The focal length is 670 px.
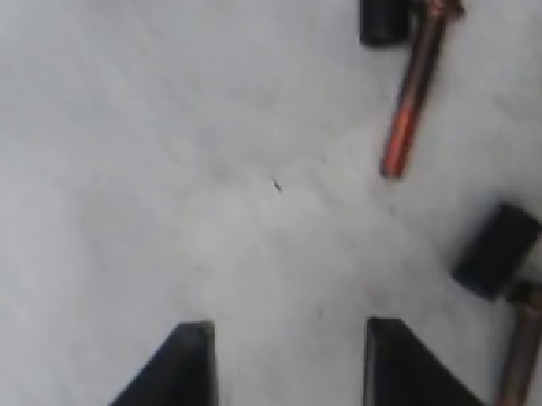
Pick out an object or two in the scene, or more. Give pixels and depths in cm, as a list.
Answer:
- bolt [416,88]: 26.7 cm

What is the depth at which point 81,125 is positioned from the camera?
271 millimetres

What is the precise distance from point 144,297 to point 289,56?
113 mm

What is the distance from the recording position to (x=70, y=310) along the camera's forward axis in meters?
0.27

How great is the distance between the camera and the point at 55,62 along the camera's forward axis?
0.27 meters

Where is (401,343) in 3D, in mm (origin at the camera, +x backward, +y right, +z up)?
(-103, 20, -21)

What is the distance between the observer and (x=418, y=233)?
0.889ft

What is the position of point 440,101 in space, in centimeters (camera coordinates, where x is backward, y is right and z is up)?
(-27.4, 6.9, 4.1)

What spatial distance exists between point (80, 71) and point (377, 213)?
133mm

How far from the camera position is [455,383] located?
93 mm

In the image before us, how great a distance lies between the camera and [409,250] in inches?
10.65

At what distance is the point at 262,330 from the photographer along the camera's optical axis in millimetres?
267

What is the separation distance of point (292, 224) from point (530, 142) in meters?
0.10

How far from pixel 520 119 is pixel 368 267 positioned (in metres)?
0.09

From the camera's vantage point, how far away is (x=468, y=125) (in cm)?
27.4
